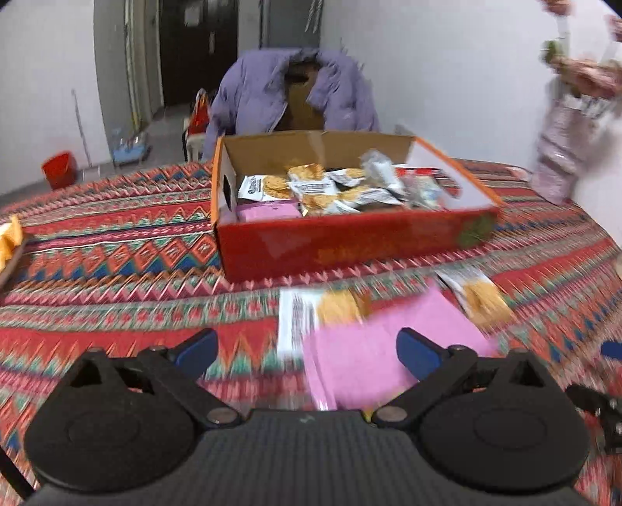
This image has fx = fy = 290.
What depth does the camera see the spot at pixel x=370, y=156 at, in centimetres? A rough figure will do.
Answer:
35 centimetres
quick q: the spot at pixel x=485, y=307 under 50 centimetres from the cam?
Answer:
Yes
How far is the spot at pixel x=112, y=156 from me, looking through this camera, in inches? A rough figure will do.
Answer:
81 inches
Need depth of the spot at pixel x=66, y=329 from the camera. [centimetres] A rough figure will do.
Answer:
21 centimetres
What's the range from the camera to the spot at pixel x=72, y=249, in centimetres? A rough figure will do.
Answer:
29 centimetres
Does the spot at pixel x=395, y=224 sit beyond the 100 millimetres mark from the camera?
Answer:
Yes
